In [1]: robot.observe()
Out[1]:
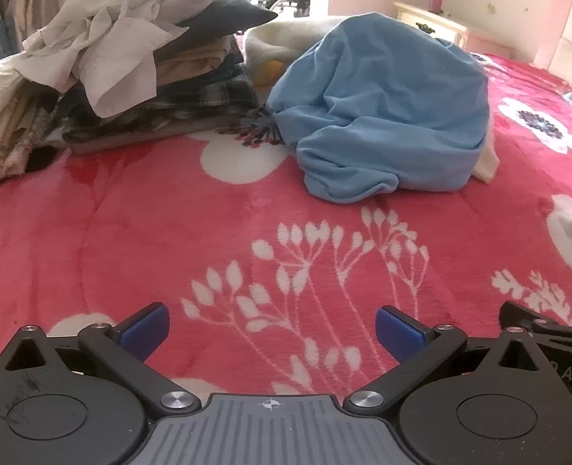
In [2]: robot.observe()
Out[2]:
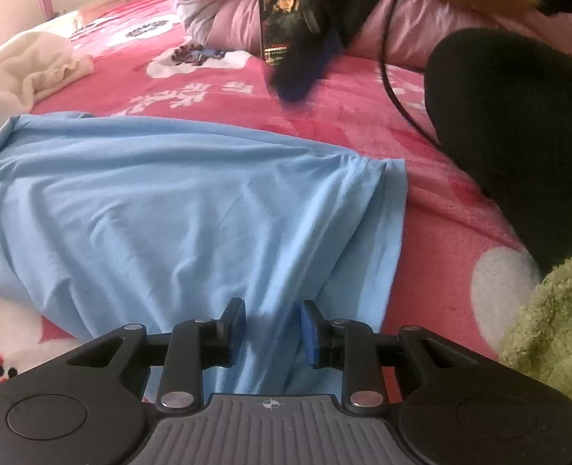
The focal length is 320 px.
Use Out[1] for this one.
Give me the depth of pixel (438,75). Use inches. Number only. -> 11.9
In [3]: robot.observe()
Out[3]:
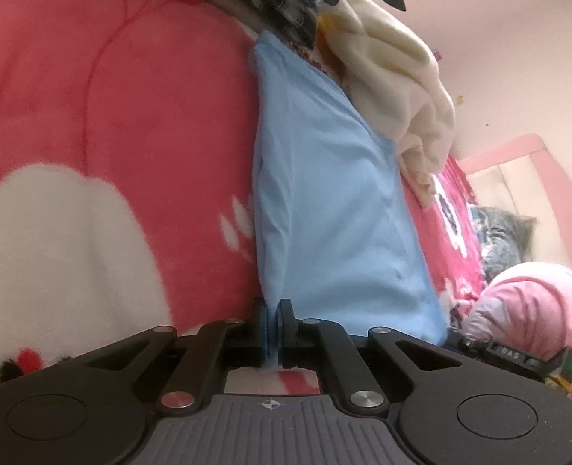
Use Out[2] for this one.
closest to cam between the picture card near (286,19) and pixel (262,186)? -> pixel (262,186)
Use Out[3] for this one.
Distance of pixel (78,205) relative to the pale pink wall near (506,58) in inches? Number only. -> 83.3
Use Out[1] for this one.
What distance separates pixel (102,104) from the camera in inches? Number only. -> 9.8
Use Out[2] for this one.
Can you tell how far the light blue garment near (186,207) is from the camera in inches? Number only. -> 8.0
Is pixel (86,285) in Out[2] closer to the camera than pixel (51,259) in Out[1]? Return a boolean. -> True
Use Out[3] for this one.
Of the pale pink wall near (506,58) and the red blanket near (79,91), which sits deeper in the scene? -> pale pink wall
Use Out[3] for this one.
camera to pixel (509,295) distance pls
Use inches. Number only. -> 16.9
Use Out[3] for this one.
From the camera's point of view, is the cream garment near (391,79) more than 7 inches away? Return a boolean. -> True
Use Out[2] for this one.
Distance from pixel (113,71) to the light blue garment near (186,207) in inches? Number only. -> 15.5
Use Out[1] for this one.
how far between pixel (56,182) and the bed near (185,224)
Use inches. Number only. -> 7.5
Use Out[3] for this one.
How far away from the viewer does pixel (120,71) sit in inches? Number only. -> 5.4
